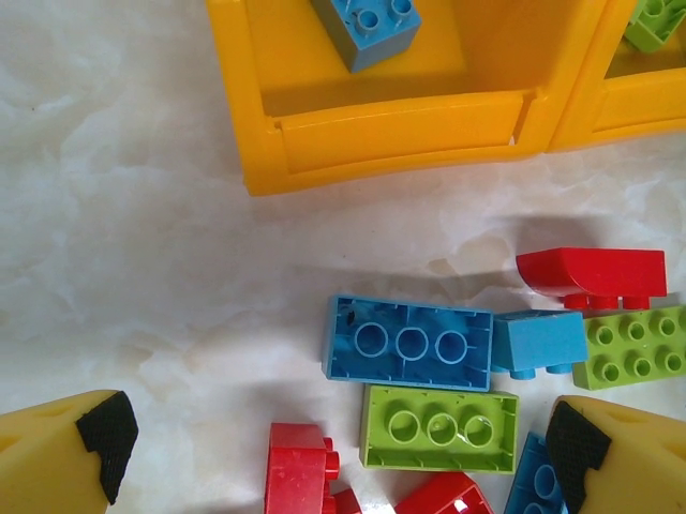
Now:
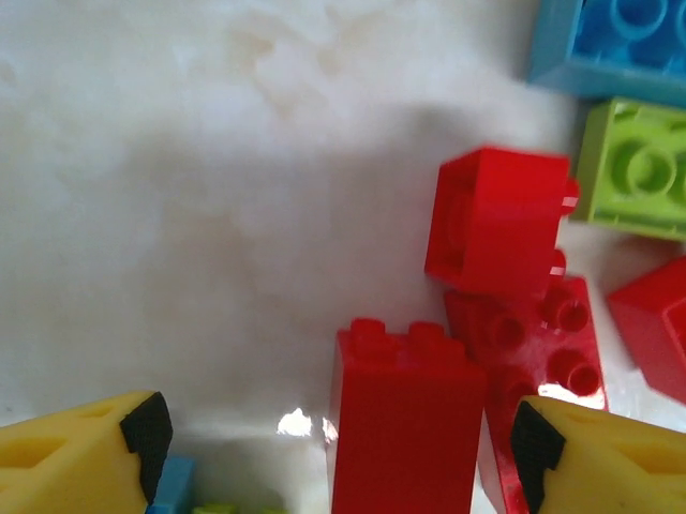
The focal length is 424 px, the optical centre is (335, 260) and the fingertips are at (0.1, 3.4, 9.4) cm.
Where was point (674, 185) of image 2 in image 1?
[419, 435]
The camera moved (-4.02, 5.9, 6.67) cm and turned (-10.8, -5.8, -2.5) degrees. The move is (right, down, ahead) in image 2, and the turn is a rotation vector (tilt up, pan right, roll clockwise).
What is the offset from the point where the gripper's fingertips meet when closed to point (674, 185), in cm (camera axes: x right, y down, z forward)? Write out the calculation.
Same point in image 1: (419, 435)
Lens distortion: small
With the camera's turn undone = (419, 435) rotated by (10.8, 5.8, 2.5) degrees = (453, 354)
Disparity in x = 453 - 674 = -221 px
Pixels from centre = 453 - 335 = 118 px
Depth = (focal length × move right - pixels from centre × move ahead) / disparity = (424 × (-4.02) - 118 × 6.67) / (-221) = (-1704.48 - 787.06) / (-221) = -2491.54 / (-221) = 11.3 cm
Right of the camera ≈ 9.2 cm
Down from the camera ≈ -2.0 cm
From the fingertips = (right, down, depth) - fingertips = (9.2, -2.0, 11.3) - (0.1, 3.4, 9.4) = (9.1, -5.4, 1.9) cm
Between the fingers? no
